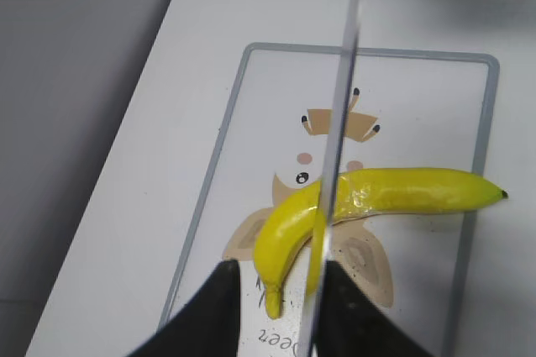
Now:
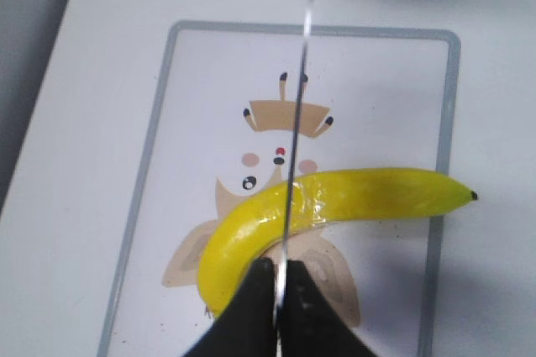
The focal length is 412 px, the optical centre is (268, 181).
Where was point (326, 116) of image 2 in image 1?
[374, 124]
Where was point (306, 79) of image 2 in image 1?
[357, 92]
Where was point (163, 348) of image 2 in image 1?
hidden
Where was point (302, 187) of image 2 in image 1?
[349, 180]
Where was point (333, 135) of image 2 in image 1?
[380, 140]
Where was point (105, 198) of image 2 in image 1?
[179, 185]
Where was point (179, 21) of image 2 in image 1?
[253, 43]
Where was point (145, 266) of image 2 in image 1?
[209, 243]
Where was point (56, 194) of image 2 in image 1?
[139, 180]
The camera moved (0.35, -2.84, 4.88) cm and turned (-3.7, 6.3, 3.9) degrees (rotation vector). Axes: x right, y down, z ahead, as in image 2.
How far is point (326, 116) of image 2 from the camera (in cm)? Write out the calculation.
In image 1: (374, 124)
Lens distortion: small
With the camera's turn undone = (374, 124) rotated by (3.7, -6.3, -3.9) degrees = (323, 93)
Shift in y = 93 - 116 = -23 px
Pixels from centre = 93 - 181 = -88 px
Depth = (focal length · move down - pixels from centre · move ahead) / shift = (412 · (-2.84) - (-88) · 4.88) / (-23) = (-1170.08 - (-429.44)) / (-23) = -740.64 / (-23) = 32.2 cm
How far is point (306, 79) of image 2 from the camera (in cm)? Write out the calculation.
In image 1: (357, 92)
Lens distortion: small
With the camera's turn undone = (357, 92) rotated by (3.7, -6.3, -3.9) degrees = (304, 61)
Shift in y = 61 - 79 = -18 px
Pixels from centre = 61 - 181 = -120 px
Depth = (focal length · move down - pixels from centre · move ahead) / shift = (412 · (-2.84) - (-120) · 4.88) / (-18) = (-1170.08 - (-585.6)) / (-18) = -584.48 / (-18) = 32.5 cm
